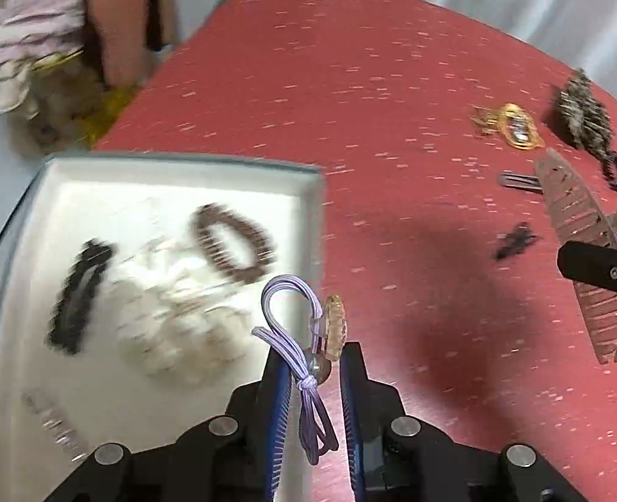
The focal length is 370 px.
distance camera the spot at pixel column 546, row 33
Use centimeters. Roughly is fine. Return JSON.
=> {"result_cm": 47}
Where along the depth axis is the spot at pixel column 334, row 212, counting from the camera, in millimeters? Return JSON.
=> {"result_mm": 276}
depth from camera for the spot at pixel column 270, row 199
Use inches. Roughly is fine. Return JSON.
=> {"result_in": 11}
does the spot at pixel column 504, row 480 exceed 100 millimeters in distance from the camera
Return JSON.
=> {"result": false}
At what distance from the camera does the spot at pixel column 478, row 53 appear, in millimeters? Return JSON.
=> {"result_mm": 397}
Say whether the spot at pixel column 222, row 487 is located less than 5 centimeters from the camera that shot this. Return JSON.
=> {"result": false}
